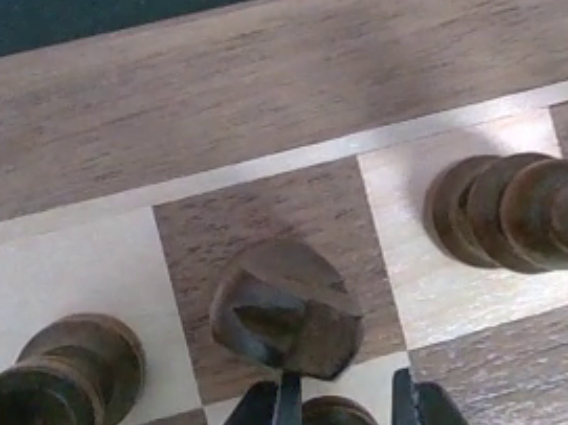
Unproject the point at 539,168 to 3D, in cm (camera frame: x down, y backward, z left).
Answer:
(-0.5, -8.6, -2.7)

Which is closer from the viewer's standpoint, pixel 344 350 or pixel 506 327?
pixel 344 350

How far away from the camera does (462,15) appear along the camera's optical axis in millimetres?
121

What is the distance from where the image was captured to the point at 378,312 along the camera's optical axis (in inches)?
4.79

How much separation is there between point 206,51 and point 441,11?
0.117 feet

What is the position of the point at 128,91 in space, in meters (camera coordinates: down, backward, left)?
(-0.018, -0.120, 0.022)

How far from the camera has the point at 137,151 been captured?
0.120m

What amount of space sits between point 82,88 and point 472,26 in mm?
58

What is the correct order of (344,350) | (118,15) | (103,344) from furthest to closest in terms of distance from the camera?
1. (118,15)
2. (103,344)
3. (344,350)

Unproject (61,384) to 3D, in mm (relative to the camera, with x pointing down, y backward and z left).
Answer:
(18, -90, 23)

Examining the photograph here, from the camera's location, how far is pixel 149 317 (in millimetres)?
121

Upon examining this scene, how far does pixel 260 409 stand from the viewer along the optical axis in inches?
3.30

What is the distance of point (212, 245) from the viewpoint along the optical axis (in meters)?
0.121

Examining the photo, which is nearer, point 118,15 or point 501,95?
point 501,95

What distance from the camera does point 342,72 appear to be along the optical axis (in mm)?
121

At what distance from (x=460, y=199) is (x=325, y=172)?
0.84 inches

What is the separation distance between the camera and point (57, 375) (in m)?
0.090

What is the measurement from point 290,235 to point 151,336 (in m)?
0.024

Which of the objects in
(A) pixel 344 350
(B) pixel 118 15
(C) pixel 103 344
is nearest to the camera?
(A) pixel 344 350

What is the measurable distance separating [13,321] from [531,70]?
84 mm

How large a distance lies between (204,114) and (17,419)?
0.162 feet

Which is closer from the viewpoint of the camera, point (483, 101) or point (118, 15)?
point (483, 101)

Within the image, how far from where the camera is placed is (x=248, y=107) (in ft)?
0.394
